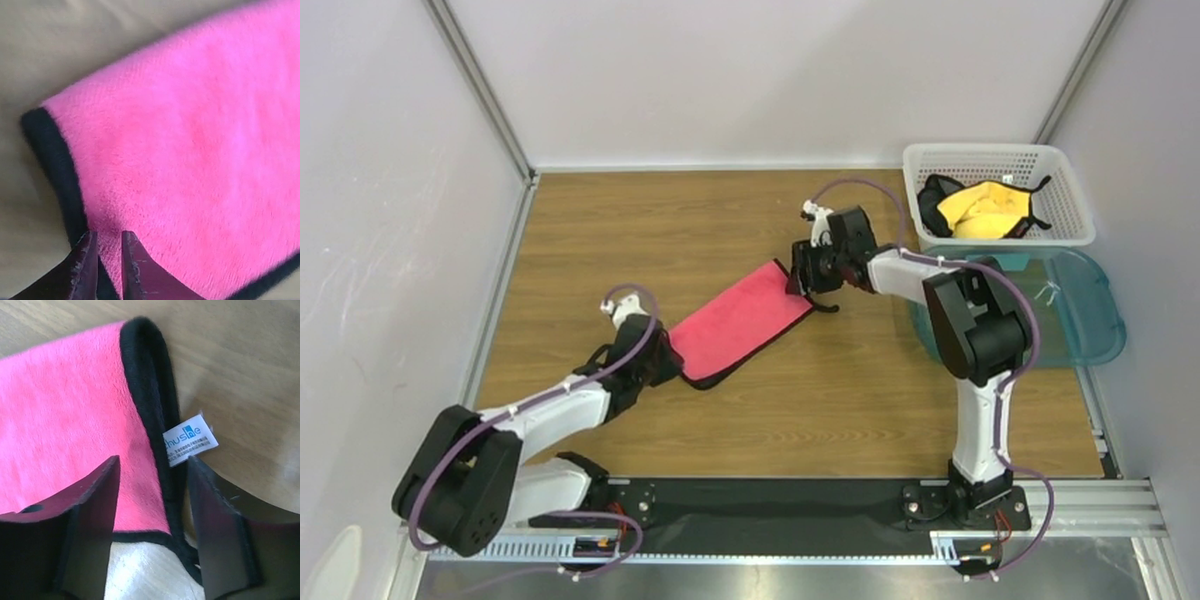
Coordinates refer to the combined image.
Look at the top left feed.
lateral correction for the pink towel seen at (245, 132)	2.7 inches right.
